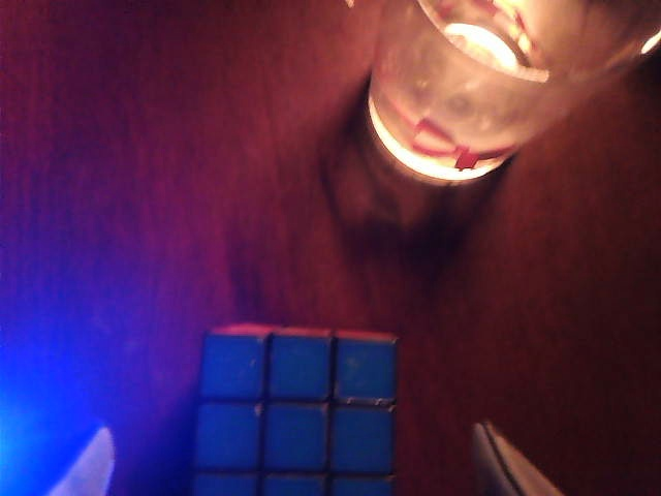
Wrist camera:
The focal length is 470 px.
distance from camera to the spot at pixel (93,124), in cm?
20.6cm
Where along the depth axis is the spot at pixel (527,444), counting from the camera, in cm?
19.6cm
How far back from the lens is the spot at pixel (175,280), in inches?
7.8in
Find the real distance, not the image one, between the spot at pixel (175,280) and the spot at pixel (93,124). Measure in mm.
78mm
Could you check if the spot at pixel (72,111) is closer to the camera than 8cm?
no
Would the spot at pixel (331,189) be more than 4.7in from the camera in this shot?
yes
